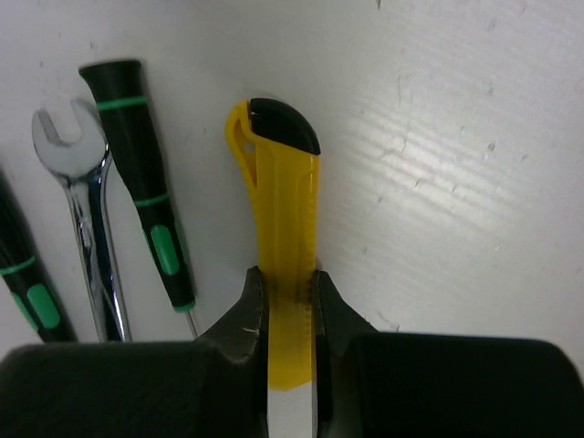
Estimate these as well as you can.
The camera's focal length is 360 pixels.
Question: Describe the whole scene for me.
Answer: A few hand tools lie on a scuffed light grey surface. A yellow utility knife with a black end is in the middle, partly between the dark gripper fingers, and to its left are a silver open-end wrench and two black and green handled tools. The right side of the surface is mostly empty.

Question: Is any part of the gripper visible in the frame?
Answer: Yes, along the bottom edge.

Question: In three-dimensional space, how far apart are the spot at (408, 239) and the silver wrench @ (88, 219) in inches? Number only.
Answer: 5.2

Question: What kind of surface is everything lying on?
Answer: A flat, light grey surface with scuffs and small marks on it.

